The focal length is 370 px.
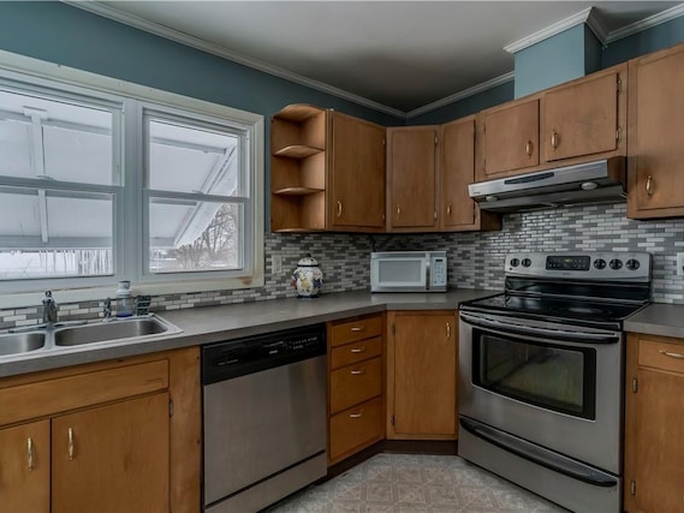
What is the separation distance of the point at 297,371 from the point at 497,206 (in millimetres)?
1631

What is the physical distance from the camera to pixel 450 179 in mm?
2674

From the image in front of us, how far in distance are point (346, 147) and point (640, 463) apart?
229 centimetres

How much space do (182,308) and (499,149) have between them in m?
2.21

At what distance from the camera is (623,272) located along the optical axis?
2071 millimetres

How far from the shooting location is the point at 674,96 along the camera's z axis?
1.73 metres

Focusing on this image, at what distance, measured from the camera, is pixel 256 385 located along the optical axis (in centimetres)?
172

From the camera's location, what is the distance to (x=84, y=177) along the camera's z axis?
191 centimetres

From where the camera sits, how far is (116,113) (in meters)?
1.99

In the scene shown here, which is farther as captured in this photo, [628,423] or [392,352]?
[392,352]

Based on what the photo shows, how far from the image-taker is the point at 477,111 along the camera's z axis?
9.51 ft

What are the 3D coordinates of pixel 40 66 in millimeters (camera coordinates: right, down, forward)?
(-1420, -894, 1744)

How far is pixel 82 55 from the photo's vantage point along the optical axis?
1.86 metres

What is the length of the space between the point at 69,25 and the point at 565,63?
2668 millimetres

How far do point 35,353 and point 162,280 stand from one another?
912 mm

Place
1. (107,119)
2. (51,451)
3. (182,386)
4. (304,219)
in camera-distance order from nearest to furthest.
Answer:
(51,451) < (182,386) < (107,119) < (304,219)

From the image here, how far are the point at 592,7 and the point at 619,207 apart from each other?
1.10 meters

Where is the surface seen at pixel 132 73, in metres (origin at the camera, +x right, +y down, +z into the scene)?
(-1.14, -1.00, 2.01)

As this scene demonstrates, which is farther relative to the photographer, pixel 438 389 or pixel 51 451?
pixel 438 389

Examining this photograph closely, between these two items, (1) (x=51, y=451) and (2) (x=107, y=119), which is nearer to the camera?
(1) (x=51, y=451)

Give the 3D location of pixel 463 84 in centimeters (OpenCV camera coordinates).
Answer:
(95, -135, 286)

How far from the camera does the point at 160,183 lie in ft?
7.10

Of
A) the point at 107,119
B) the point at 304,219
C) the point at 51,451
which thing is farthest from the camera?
the point at 304,219
